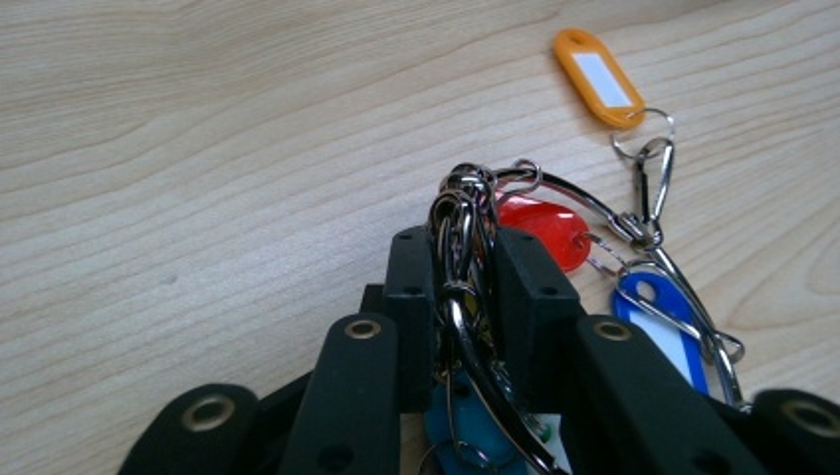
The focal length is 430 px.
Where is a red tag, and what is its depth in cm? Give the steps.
Position in the image: (547, 220)
Edge pixels: (510, 197), (586, 254)
Size in the image = sqrt((586 - 510)**2 + (254 - 197)**2) = 95 px
Actual size ~ 2.5 cm
Distance from the camera = focal length * actual size / size in the image = 430 * 2.5 / 95 = 11.3 cm
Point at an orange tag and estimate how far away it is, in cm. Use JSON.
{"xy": [613, 101], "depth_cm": 15.1}
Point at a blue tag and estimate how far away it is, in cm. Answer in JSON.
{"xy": [678, 345], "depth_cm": 10.1}
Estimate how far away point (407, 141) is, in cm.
14.2
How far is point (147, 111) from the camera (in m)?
0.14
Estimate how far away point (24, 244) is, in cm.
11.9
